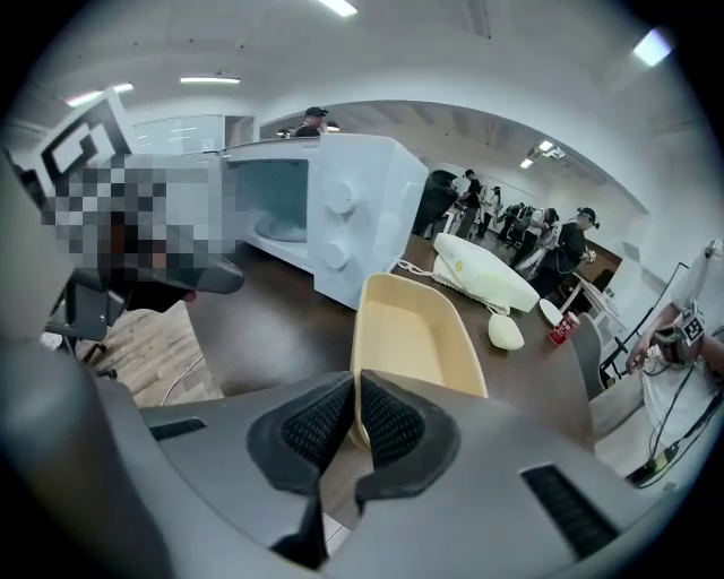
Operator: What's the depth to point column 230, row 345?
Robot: The depth is 19.8 cm.
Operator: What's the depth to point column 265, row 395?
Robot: The depth is 6.8 cm.
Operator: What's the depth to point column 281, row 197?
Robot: The depth is 50.9 cm.
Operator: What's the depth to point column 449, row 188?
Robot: The depth is 133.8 cm.
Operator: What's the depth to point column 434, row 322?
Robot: The depth is 18.4 cm.
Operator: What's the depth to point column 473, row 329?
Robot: The depth is 31.3 cm.
